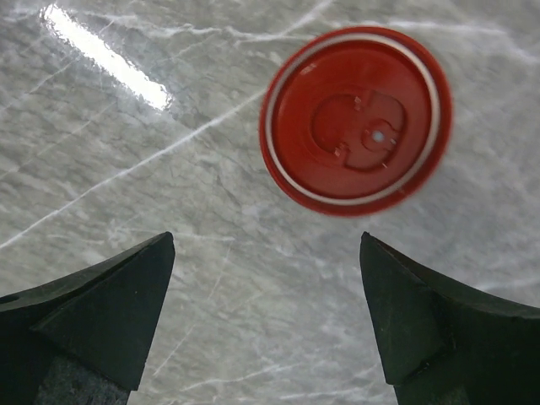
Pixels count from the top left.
The camera depth at the red lid at pixel (357,111) is 210 mm.
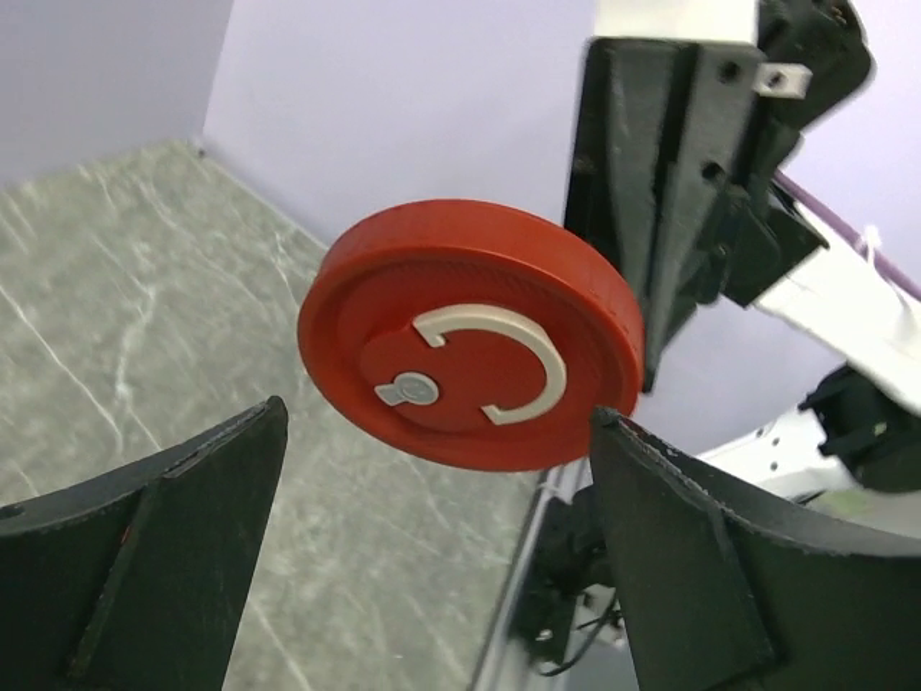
The camera depth at the red lid at pixel (465,330) is 169 mm.
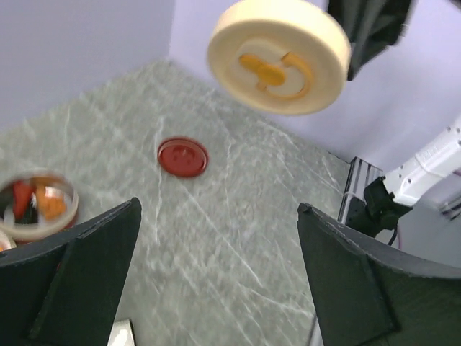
The camera depth at the cream disc lid at pixel (279,53) is 205 mm.
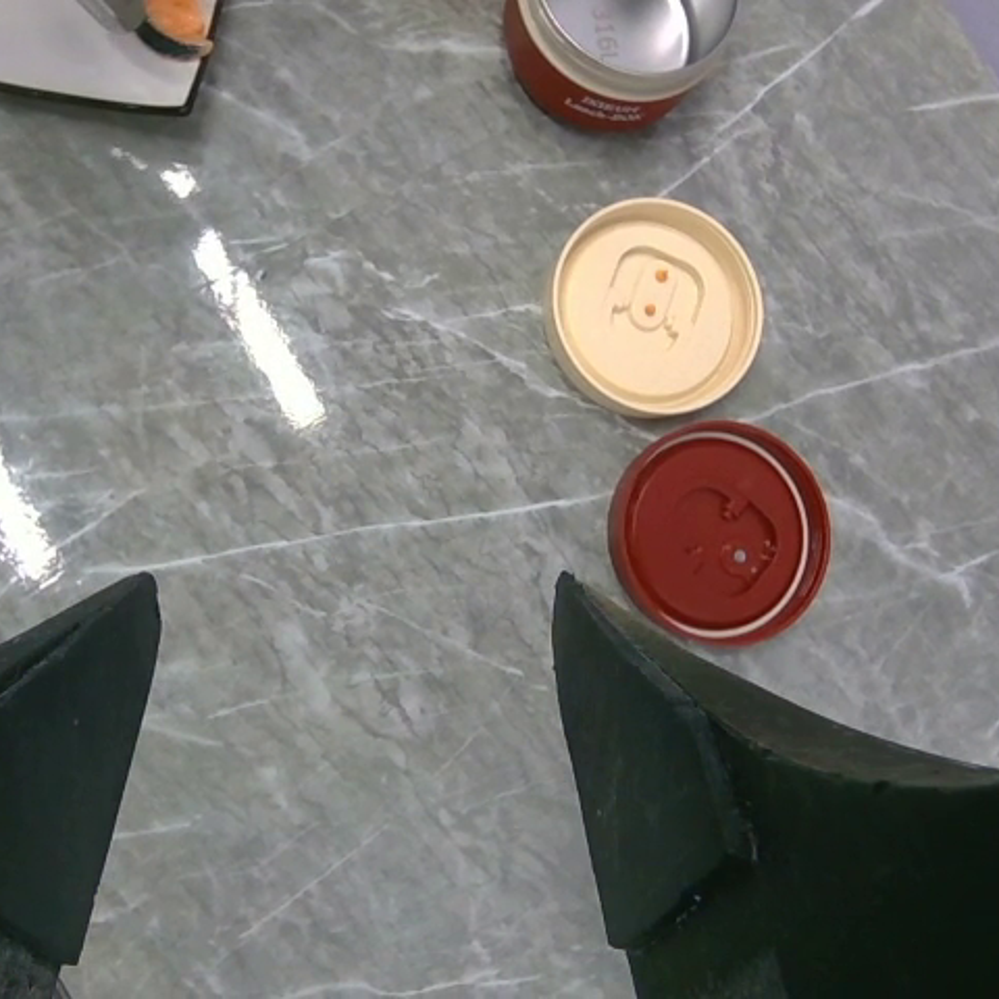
The camera depth at the dark red lid at pixel (719,510) is 438 mm.
